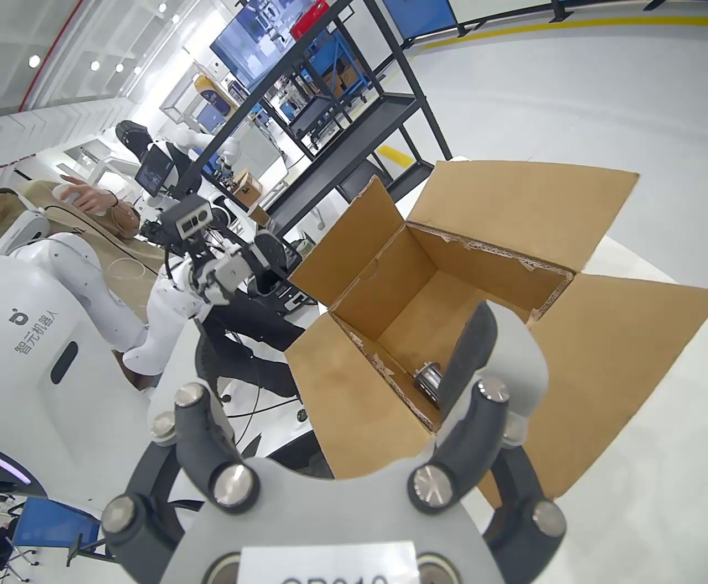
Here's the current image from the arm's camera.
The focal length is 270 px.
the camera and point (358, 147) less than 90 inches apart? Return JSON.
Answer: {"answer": true}
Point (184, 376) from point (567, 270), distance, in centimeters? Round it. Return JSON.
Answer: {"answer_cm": 36}
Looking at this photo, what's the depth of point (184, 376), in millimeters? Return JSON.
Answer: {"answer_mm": 93}
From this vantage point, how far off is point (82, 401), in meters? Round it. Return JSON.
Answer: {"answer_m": 0.37}
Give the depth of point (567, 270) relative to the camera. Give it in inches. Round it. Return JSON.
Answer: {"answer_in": 11}
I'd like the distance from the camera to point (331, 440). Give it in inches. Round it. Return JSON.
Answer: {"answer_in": 14}
